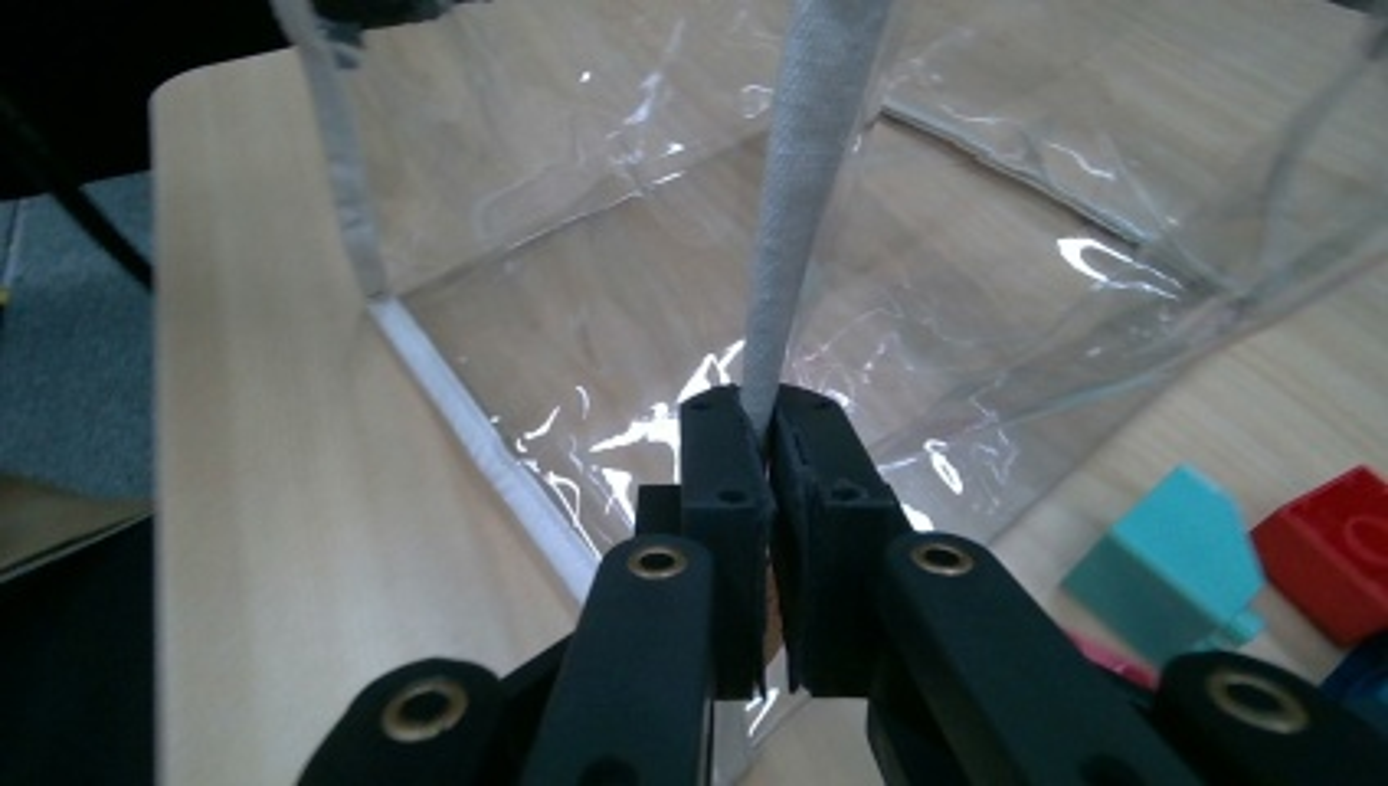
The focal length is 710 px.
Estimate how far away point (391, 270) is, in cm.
27.6
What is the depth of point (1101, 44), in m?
0.368
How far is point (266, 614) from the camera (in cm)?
19.1
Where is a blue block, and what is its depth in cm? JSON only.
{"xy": [1170, 578], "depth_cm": 15.7}
